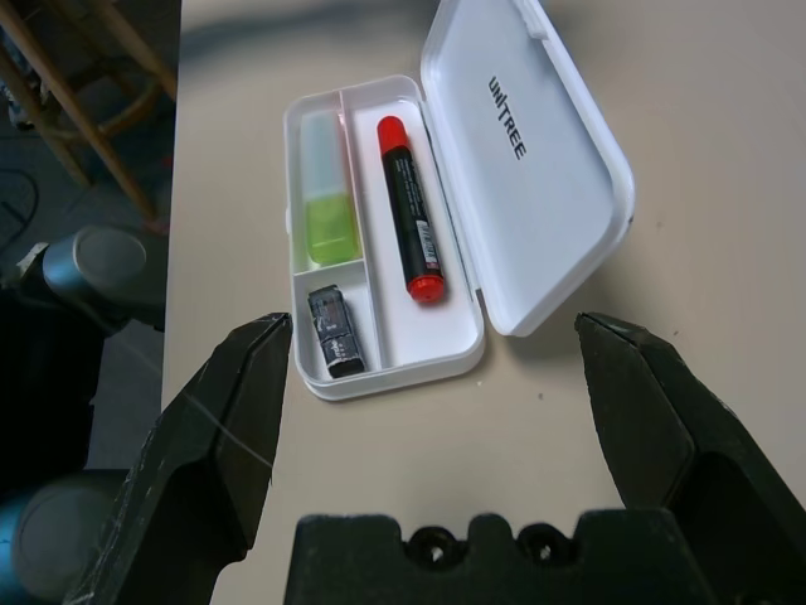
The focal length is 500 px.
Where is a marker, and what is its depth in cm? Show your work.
Position in the image: (416, 240)
Edges: (391, 213), (425, 206)
Size in the image = √((425 - 391)² + (213 - 206)²) = 35 px
True size ≈ 1.7 cm
Distance from the camera = focal length · true size / size in the image = 500 · 1.7 / 35 = 24.3 cm
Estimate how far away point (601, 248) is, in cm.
15.4
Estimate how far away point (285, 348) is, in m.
0.114
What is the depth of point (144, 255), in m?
0.467
